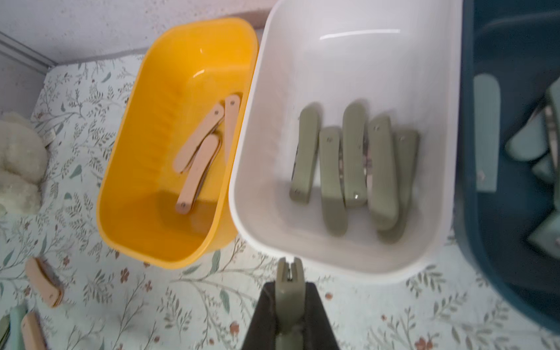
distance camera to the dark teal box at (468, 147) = 135 millimetres
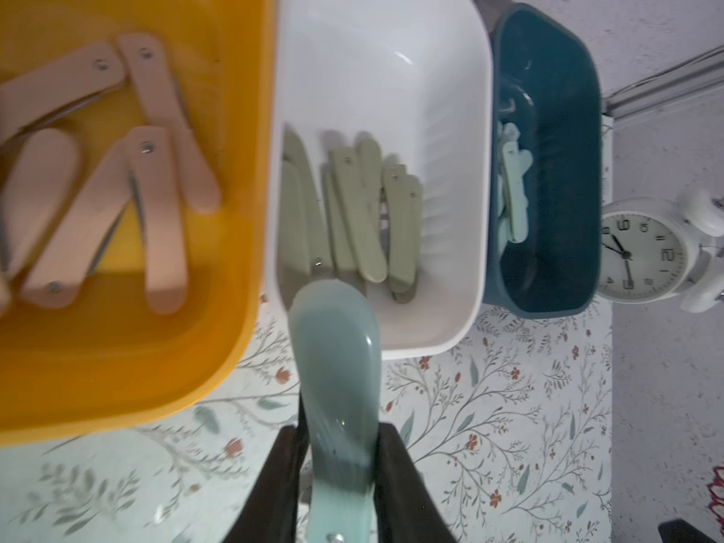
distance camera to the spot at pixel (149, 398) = 134 millimetres
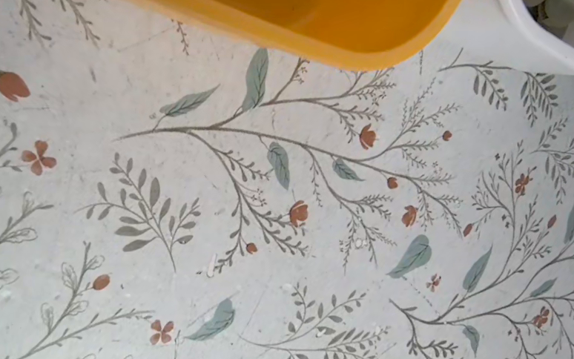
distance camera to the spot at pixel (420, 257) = 302 millimetres
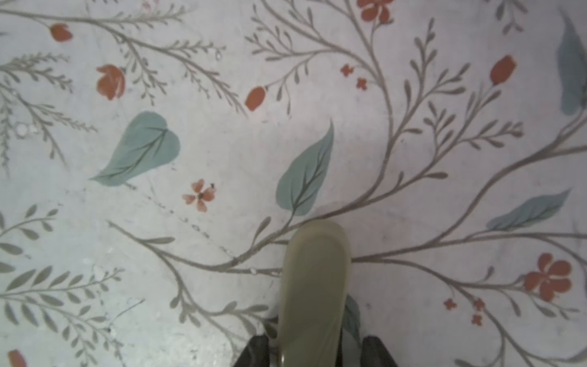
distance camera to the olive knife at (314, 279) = 87 millimetres
